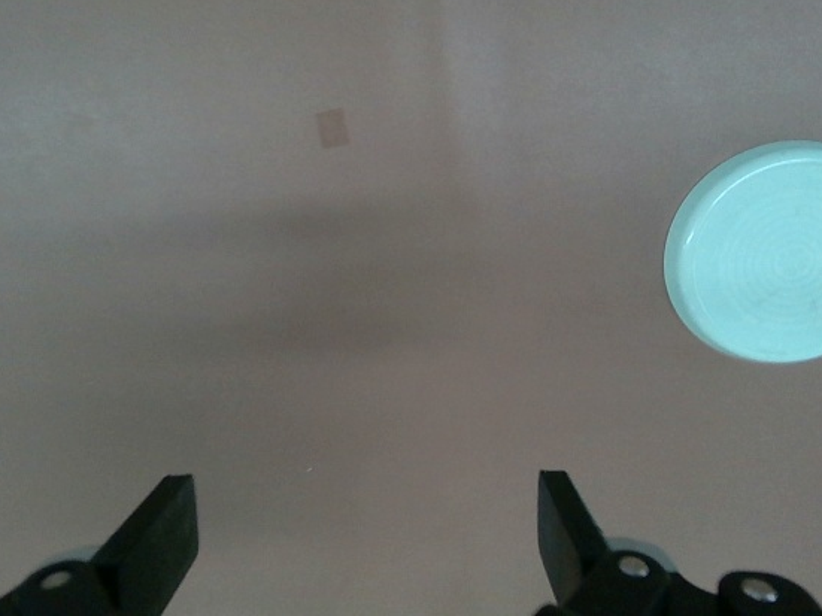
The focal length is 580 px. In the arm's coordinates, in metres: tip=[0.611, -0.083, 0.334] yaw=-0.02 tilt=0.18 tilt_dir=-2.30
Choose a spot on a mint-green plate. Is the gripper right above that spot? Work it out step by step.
Mint-green plate: pixel (770, 257)
Where the gripper would land: (441, 248)
Gap right in the picture ≈ 0.254 m
Gap up in the picture ≈ -0.001 m
Picture right, in the arm's axes = (cos(yaw), sin(yaw)) = (cos(-0.02), sin(-0.02)) = (1.000, -0.020)
Picture up, in the arm's axes = (-sin(yaw), cos(yaw)) = (0.020, 1.000)
Move = gap right * picture right + gap up * picture up = 0.254 * (1.000, -0.020) + (-0.001) * (0.020, 1.000) = (0.254, -0.006) m
New position = tip + move = (0.611, -0.083) + (0.254, -0.006) = (0.865, -0.089) m
Length of the move = sqrt(0.254^2 + (-0.006)^2) = 0.254 m
Lined up (within 0.02 m)? 0.254 >= 0.02, so no
